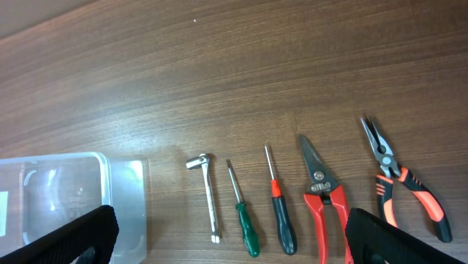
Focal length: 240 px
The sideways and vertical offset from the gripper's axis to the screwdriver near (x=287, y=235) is 3 in right and 7 in down.
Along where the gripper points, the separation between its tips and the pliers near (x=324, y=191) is 7 in.
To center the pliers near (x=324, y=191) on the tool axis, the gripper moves 5 in right and 5 in down.
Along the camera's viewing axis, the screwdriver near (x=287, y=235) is 12 in out.
